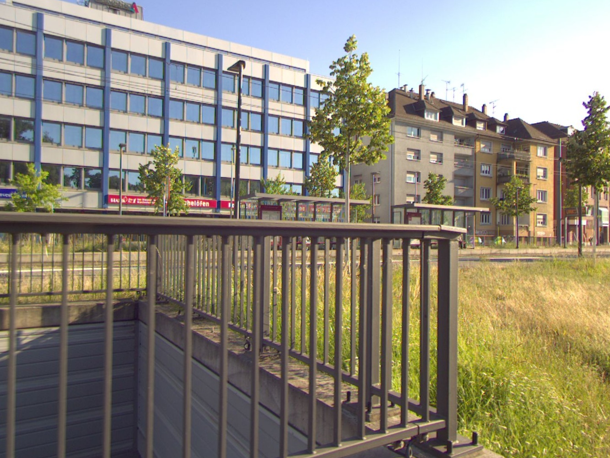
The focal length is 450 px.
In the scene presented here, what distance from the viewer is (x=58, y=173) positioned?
35.2 m

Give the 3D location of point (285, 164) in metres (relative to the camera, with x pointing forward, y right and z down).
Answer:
(47.41, -2.13, -6.51)

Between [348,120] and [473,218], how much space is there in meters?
59.7

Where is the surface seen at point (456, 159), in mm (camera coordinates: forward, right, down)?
(64833, 21151, -9358)

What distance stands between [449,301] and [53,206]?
37.1 m

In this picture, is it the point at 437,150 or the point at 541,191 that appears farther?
the point at 541,191

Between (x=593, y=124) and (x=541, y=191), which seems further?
(x=541, y=191)

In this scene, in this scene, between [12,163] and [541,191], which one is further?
[541,191]

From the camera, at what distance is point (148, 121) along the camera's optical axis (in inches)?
1539

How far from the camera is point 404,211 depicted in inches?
1172

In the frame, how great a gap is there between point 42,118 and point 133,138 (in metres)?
9.27

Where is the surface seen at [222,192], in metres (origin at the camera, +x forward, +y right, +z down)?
(43.48, -8.05, -3.44)

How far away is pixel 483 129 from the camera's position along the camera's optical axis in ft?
218

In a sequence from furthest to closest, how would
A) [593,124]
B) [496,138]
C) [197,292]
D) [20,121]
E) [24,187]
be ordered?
[496,138]
[20,121]
[24,187]
[593,124]
[197,292]

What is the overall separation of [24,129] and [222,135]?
17.6m

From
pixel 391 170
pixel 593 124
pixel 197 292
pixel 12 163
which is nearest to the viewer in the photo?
pixel 197 292

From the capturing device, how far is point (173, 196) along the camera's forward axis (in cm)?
3531

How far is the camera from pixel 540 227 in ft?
228

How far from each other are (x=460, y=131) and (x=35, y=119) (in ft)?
170

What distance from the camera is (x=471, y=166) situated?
64.7 m

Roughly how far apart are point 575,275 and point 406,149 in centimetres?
4604

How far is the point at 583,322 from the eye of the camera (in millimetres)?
6263

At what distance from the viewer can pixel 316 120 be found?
10.2 meters
